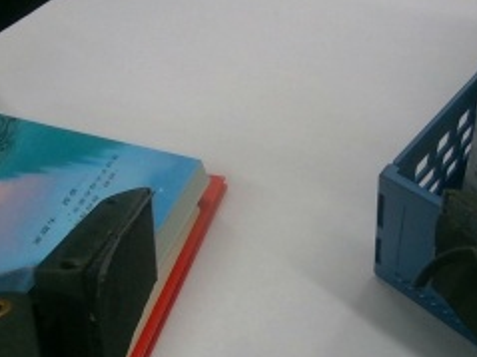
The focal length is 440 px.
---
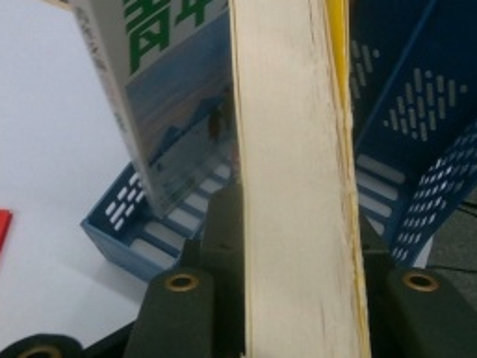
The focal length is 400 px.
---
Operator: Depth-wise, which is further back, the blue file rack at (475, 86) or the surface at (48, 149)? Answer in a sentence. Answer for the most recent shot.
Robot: Of the blue file rack at (475, 86) and the surface at (48, 149), the one sitting further away is the surface at (48, 149).
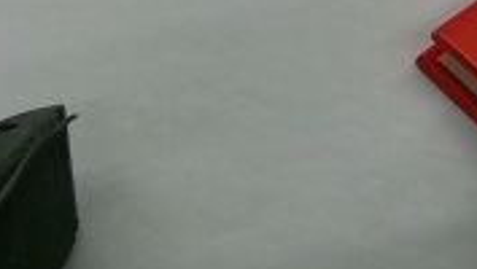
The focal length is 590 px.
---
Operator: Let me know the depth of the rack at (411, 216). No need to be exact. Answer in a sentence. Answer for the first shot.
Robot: The rack at (411, 216) has a depth from the camera of 0.17m.
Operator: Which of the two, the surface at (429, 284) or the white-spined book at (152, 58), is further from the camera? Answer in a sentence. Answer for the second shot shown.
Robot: Seen from the camera, of the surface at (429, 284) and the white-spined book at (152, 58) the further one is the white-spined book at (152, 58).
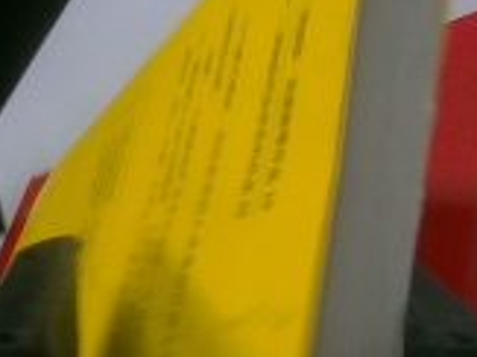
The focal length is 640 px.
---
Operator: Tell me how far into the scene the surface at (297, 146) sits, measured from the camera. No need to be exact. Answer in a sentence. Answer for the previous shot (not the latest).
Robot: The estimated depth of the surface at (297, 146) from the camera is 0.11m.
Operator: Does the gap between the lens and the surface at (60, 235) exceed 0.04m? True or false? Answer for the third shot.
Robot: true
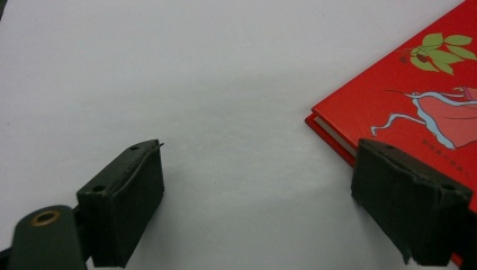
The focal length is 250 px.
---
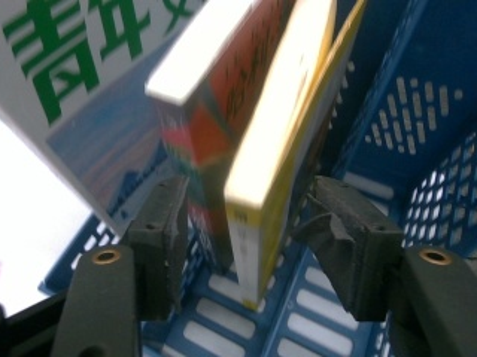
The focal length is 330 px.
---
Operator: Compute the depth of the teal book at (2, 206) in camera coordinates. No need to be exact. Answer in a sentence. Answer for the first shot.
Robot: Seen from the camera, the teal book at (2, 206) lies at a depth of 0.27m.
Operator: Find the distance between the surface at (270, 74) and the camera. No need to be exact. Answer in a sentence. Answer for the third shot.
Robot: The z-distance from the camera to the surface at (270, 74) is 0.12m.
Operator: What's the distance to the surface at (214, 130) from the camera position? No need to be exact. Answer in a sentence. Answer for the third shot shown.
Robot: Looking through the camera, the surface at (214, 130) is about 0.11m away.
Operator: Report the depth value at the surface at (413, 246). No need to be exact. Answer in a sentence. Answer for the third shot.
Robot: The photo places the surface at (413, 246) at a depth of 0.10m.
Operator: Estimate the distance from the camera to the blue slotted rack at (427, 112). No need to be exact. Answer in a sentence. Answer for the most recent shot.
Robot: From where the picture was taken, the blue slotted rack at (427, 112) is about 0.28m away.
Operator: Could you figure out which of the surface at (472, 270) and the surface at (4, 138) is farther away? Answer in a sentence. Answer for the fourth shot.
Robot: When the surface at (472, 270) and the surface at (4, 138) are compared by camera distance, the farther is the surface at (4, 138).
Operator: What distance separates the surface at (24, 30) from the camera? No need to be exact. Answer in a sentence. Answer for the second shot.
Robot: By my estimate, the surface at (24, 30) is 0.54m from the camera.
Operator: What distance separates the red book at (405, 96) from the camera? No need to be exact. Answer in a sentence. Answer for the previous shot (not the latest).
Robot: Measured from the camera, the red book at (405, 96) is 0.11m away.
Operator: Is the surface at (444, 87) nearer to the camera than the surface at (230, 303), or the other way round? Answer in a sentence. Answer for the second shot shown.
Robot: When the surface at (230, 303) and the surface at (444, 87) are compared by distance to the camera, the closer is the surface at (230, 303).
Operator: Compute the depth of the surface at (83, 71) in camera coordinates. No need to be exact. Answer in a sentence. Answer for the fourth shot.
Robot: By my estimate, the surface at (83, 71) is 0.39m from the camera.
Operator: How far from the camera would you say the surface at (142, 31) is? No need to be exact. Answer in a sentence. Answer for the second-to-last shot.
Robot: Along the camera's viewing axis, the surface at (142, 31) is 0.15m out.
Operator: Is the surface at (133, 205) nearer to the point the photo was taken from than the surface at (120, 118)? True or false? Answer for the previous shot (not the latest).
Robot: true
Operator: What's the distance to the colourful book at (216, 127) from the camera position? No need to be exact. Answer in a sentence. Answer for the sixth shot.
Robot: Relative to the camera, the colourful book at (216, 127) sits at a depth of 0.14m.
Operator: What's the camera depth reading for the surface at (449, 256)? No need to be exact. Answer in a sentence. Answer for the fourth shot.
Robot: Seen from the camera, the surface at (449, 256) lies at a depth of 0.15m.
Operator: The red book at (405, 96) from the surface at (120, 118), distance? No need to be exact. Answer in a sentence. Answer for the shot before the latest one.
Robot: The vector from the red book at (405, 96) to the surface at (120, 118) has a length of 0.13m.
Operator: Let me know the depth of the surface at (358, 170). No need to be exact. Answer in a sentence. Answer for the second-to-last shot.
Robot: Relative to the camera, the surface at (358, 170) sits at a depth of 0.08m.
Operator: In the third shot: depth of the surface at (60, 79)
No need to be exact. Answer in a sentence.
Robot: From where the picture was taken, the surface at (60, 79) is about 0.12m away.
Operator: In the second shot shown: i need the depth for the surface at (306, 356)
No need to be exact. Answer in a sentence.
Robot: The surface at (306, 356) has a depth from the camera of 0.06m.
